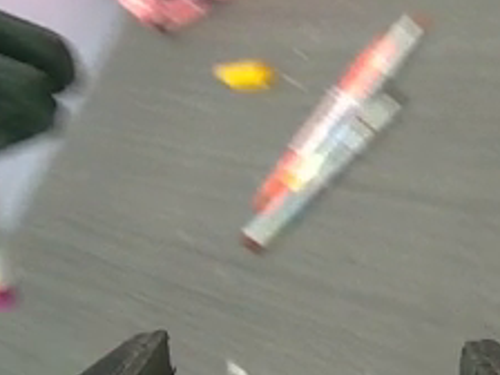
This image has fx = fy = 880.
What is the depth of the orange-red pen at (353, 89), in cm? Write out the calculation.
Real span: about 15.8 cm
Endpoints: (255, 208), (414, 18)
Span in the image = sqrt((414 - 255)^2 + (208 - 18)^2) = 248 px
Depth = focal length * real span / span in the image = 880 * 15.8 / 248 = 56.1 cm
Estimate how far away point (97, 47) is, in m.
0.802
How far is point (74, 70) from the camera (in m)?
0.193
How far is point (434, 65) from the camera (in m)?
0.529
